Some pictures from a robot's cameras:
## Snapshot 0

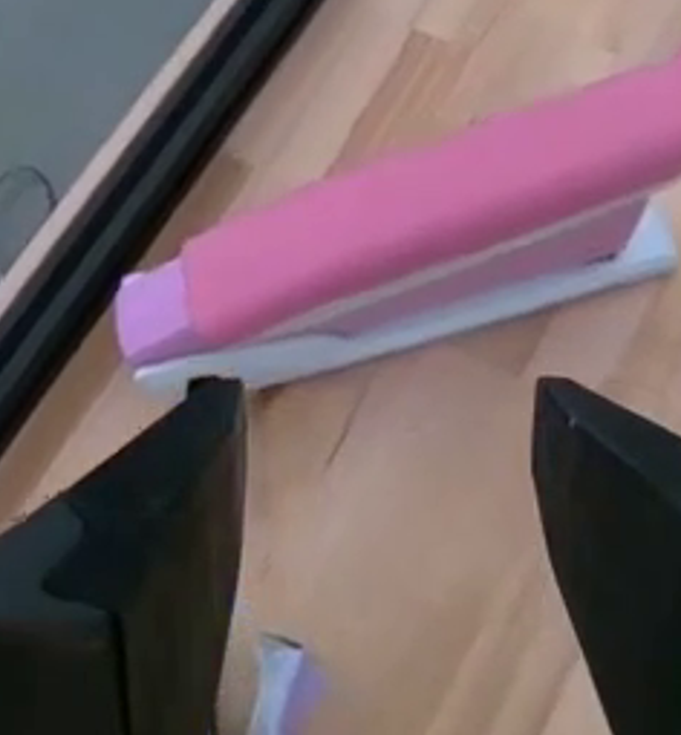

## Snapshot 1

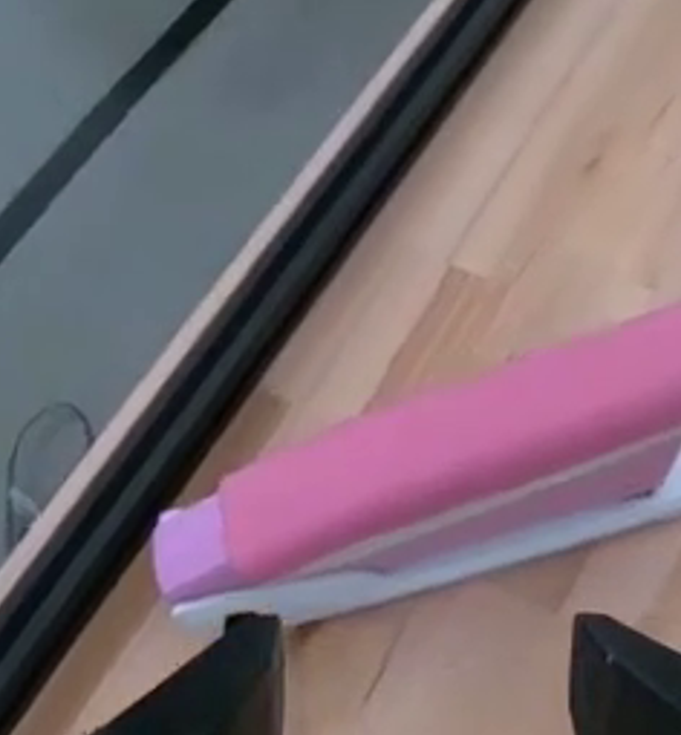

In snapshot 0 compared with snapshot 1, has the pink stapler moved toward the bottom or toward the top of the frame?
Toward the top.

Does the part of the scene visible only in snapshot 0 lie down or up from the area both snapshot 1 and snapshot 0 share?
Down.

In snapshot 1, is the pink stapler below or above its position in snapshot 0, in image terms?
Below.

